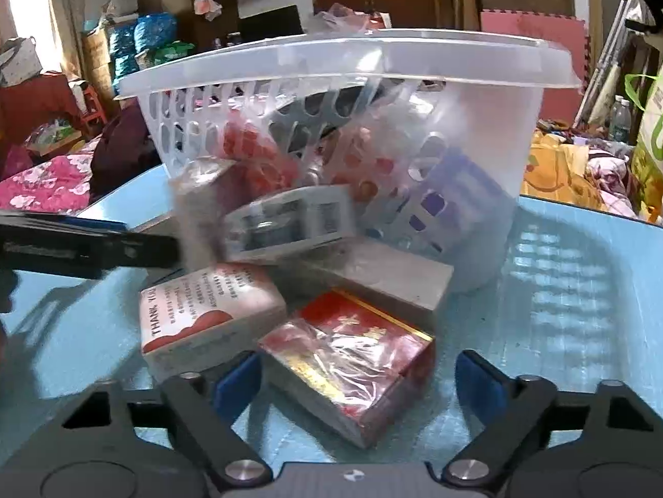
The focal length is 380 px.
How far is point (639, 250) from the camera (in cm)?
22.2
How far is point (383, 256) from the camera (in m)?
0.173
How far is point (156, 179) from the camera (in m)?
0.393
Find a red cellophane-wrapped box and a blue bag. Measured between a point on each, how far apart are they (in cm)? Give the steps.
Red cellophane-wrapped box: at (351, 362), depth ≈ 13.2 cm
Blue bag: at (155, 31), depth ≈ 228.4 cm
Difference in the image plane ≈ 250.8 cm
Depth difference = 228.4 − 13.2 = 215.2 cm
Straight-line distance = √(difference in the image plane² + depth difference²) = √(250.8² + 215.2²) = 330.5 cm
